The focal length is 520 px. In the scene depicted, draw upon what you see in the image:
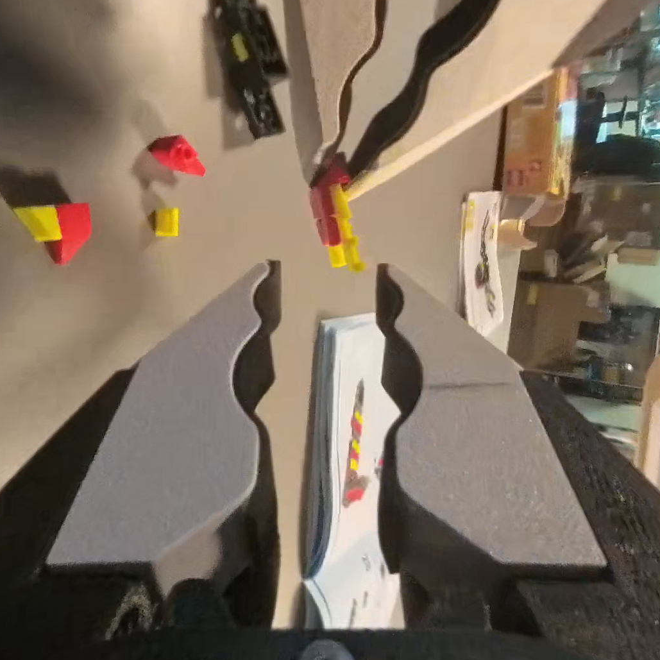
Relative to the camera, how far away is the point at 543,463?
0.254 feet

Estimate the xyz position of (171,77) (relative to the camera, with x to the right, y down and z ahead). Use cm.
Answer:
(-4.8, -7.7, 15.4)

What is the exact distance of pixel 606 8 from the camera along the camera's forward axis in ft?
0.326

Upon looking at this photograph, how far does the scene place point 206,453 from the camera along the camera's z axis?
7.9 cm

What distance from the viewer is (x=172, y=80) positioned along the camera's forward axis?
0.155 m

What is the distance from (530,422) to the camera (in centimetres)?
8.4

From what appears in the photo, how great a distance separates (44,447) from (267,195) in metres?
0.142

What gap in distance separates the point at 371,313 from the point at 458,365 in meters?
0.200

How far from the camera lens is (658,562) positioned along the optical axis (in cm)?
6.5

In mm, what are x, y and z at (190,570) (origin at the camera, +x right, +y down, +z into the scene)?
(-18, 30, 67)

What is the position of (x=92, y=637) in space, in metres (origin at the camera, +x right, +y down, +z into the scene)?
(-0.026, 0.033, 0.058)

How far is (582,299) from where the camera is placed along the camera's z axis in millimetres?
2734

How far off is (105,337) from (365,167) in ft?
0.285

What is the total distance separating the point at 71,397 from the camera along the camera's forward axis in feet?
0.463

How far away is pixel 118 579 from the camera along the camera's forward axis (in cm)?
6.4
